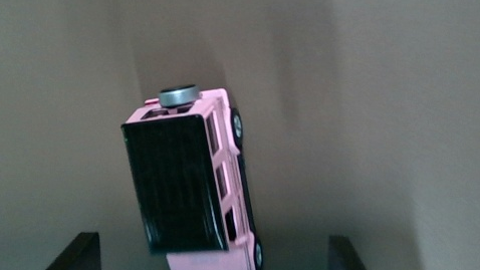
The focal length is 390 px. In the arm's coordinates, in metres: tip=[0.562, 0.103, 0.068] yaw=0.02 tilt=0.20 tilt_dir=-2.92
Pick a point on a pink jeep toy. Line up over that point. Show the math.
Pink jeep toy: pixel (184, 140)
Where the gripper would land: (228, 221)
Offset right in the picture ≈ -0.018 m
Offset up in the picture ≈ 0.041 m
Picture right, in the arm's axes = (cos(yaw), sin(yaw)) = (cos(0.02), sin(0.02)) = (1.000, 0.020)
Picture up, in the arm's axes = (-sin(yaw), cos(yaw)) = (-0.020, 1.000)
Move = offset right × picture right + offset up × picture up = -0.018 × (1.000, 0.020) + 0.041 × (-0.020, 1.000) = (-0.019, 0.041) m
Goal = tip + move = (0.562, 0.103) + (-0.019, 0.041) = (0.543, 0.144) m
Distance to move = √((-0.019)² + 0.041²) = 0.045 m
Lined up already (within 0.02 m)? 0.045 ≥ 0.02, so no
